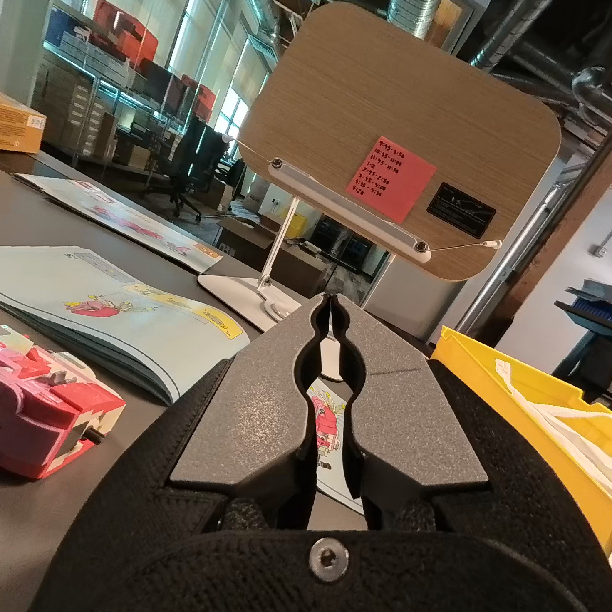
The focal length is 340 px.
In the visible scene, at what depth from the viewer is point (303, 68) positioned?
0.427 meters

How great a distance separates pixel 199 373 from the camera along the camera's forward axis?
24.5 centimetres

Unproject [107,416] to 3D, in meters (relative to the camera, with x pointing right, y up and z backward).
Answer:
(-0.093, -0.054, -0.163)

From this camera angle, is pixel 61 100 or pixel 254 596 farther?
pixel 61 100

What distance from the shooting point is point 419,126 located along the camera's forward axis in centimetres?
40.0

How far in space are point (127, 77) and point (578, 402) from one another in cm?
409.9

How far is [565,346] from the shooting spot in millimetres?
4220

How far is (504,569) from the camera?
0.044m

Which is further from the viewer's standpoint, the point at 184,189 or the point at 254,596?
the point at 184,189

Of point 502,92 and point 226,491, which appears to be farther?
point 502,92

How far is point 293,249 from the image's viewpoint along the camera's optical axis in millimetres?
3158

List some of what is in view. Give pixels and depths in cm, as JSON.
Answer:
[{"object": "wooden stand", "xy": [386, 109], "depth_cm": 40.7}]

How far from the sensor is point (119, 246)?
1.337 feet

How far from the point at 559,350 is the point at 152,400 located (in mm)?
5402

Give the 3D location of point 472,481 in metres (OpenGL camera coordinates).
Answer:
(0.032, -0.034, -0.060)

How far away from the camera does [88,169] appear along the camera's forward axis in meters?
3.602

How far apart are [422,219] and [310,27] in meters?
0.272

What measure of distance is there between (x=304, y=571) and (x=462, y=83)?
0.495 metres
